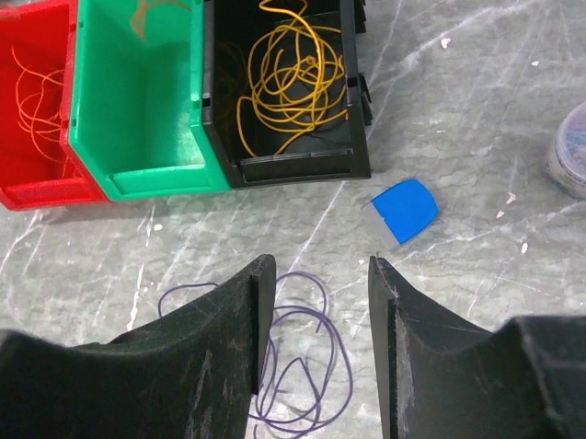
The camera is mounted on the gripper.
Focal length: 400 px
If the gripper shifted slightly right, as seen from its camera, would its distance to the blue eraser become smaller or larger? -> Smaller.
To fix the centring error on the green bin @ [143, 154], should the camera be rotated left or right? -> Left.
